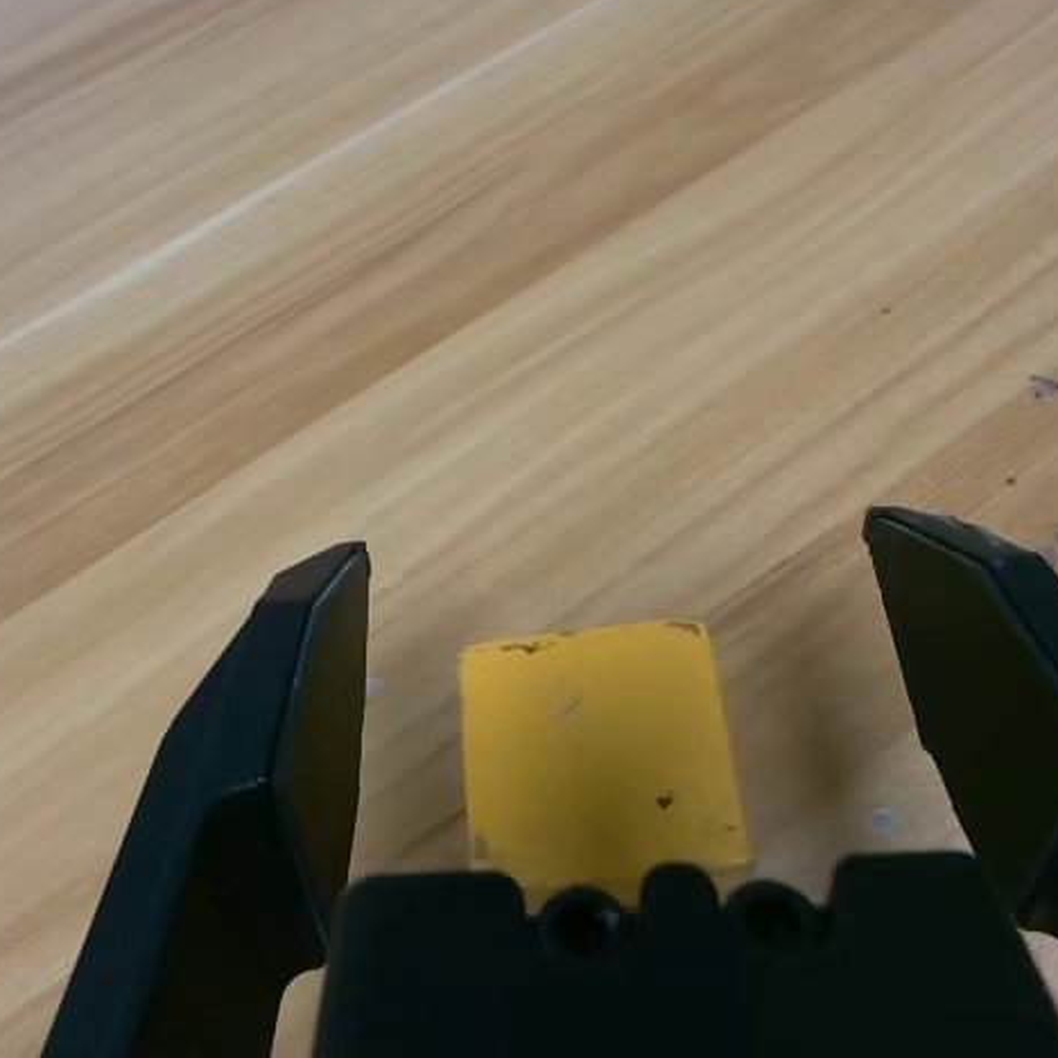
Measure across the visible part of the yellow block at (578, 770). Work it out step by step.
Actual size ≈ 3.9 cm
Endpoints: (467, 785), (732, 750)
Size in pixels = √((732 - 467)² + (785 - 750)²) = 267 px
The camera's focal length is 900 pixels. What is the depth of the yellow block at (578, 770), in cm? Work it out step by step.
Distance = focal length · actual size / size in pixels = 900 · 3.9 / 267 = 13.1 cm
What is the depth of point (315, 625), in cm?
10.0
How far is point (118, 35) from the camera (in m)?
0.319
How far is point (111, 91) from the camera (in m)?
0.303
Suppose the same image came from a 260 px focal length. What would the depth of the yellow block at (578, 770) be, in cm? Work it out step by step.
Distance = focal length · actual size / size in pixels = 260 · 3.9 / 267 = 3.8 cm
